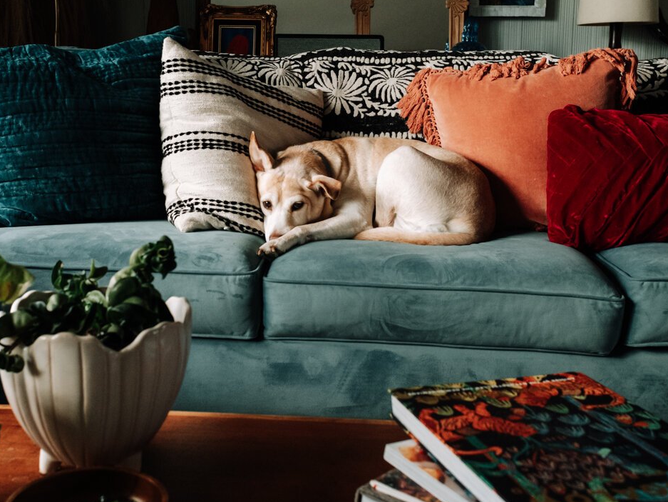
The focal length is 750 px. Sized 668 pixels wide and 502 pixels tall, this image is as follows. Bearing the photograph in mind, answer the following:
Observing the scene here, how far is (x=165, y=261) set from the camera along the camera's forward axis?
832mm

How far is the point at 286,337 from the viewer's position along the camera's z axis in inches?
63.8

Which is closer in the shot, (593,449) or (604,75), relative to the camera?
(593,449)

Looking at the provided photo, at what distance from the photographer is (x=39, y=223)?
1.84 metres

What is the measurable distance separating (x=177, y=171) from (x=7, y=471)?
1147 mm

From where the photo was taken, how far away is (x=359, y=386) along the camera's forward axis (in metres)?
1.62

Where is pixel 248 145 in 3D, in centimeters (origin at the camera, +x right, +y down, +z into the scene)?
(-23, -28, 193)

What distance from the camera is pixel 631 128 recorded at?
1.83m

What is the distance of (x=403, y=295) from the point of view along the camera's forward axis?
5.19 ft

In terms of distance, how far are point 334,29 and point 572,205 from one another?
2.27m

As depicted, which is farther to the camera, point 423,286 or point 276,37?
point 276,37

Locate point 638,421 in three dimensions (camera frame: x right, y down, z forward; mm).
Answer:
(303, 169, 777)

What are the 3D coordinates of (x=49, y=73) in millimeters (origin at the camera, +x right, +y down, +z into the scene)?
(-733, -455, 1856)

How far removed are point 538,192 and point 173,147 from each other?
3.18 ft

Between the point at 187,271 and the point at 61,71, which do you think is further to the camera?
the point at 61,71

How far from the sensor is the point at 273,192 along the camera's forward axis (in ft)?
6.04

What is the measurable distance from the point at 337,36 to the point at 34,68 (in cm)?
210

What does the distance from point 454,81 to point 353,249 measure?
66 cm

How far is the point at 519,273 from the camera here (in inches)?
63.0

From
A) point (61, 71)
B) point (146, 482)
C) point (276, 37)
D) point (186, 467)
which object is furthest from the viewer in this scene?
point (276, 37)

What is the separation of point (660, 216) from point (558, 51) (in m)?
2.43

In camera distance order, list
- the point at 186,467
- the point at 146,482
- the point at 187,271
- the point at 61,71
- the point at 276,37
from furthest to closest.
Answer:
the point at 276,37
the point at 61,71
the point at 187,271
the point at 186,467
the point at 146,482

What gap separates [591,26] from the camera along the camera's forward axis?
3988 mm
